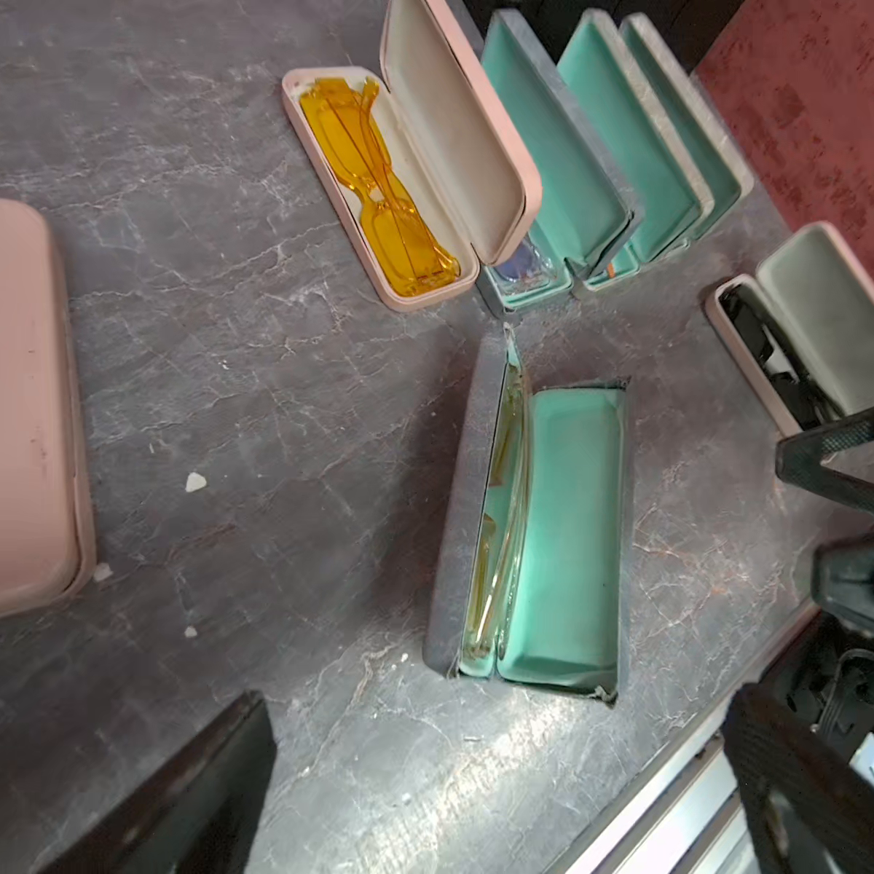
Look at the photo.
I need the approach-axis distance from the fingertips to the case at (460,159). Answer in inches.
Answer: In the gripper's forward direction, the gap from the tips to the case at (460,159) measures 11.5 in.
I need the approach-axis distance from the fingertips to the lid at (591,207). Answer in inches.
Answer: In the gripper's forward direction, the gap from the tips to the lid at (591,207) measures 11.6 in.
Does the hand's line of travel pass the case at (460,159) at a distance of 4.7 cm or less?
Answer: nope
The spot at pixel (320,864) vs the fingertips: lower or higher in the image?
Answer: In the image, the spot at pixel (320,864) appears lower than the fingertips.
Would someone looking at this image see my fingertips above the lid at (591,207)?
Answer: Nope.
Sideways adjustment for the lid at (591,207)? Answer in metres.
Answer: The horizontal offset in the image from the tool tip to the lid at (591,207) is 0.060 m to the right.
